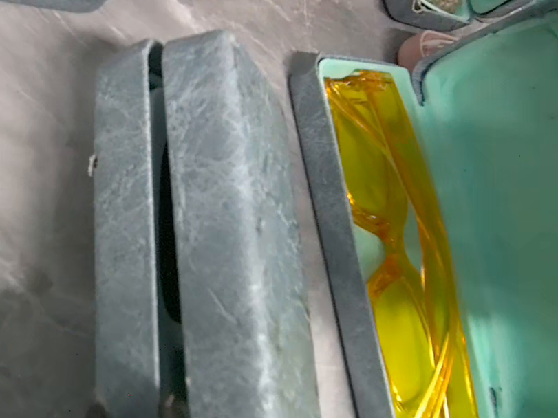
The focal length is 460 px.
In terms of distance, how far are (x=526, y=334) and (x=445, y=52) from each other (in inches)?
4.80

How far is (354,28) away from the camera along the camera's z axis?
25.7cm

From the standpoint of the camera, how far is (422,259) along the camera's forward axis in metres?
0.224

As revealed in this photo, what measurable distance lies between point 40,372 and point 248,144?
82 millimetres

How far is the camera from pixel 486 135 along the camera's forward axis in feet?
0.783

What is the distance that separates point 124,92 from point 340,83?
131 millimetres

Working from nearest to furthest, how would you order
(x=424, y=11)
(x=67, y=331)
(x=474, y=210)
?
(x=67, y=331)
(x=474, y=210)
(x=424, y=11)

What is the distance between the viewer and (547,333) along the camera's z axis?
23.2 centimetres

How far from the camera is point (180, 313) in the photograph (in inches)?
4.03

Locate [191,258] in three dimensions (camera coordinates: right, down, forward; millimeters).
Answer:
(-19, 10, 98)

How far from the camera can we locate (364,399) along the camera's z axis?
202mm

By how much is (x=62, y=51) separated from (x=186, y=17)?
0.058m

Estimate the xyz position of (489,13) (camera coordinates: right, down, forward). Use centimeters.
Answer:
(11.9, -11.0, 30.8)

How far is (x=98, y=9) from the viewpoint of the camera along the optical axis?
14.8 centimetres

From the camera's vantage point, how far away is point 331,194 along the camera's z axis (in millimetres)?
205

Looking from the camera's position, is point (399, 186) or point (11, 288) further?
point (399, 186)

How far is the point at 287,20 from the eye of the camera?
0.220 metres

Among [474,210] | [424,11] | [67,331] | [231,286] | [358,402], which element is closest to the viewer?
[231,286]

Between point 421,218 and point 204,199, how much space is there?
0.485 feet

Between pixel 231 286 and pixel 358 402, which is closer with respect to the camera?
pixel 231 286

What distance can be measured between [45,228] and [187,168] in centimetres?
5.5

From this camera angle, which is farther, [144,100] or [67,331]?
[67,331]

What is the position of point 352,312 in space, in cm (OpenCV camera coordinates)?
(2.6, 3.8, 20.4)
